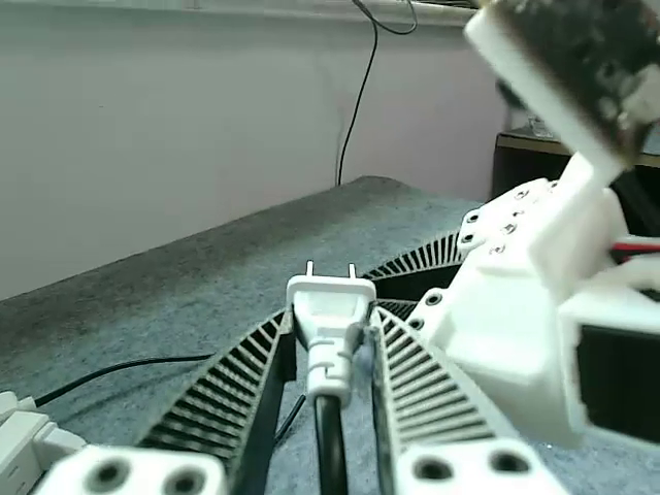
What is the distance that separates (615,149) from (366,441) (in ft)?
0.696

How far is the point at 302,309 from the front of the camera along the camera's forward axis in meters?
0.128

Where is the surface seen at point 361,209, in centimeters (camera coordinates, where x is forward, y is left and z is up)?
(64.0, -4.4, 5.2)

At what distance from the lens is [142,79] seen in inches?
17.93

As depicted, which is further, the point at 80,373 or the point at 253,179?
the point at 253,179

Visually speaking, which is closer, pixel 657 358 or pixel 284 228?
pixel 657 358

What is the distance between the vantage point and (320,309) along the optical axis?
12.8 cm

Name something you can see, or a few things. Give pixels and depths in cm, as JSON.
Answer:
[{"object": "white two-prong plug", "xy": [331, 320], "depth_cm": 12.4}]

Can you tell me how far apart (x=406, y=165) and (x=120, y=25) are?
552 mm

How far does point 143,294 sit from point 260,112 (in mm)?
271

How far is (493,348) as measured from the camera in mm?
125

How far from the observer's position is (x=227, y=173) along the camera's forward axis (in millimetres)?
565

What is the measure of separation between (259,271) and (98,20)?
0.266 meters

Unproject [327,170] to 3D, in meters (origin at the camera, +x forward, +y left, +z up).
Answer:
(0.703, 0.003, 0.116)

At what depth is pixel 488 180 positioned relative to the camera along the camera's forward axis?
3.852 feet

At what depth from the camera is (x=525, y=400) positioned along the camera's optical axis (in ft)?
0.388

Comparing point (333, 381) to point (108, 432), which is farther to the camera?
point (108, 432)

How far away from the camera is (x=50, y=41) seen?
38.7 cm
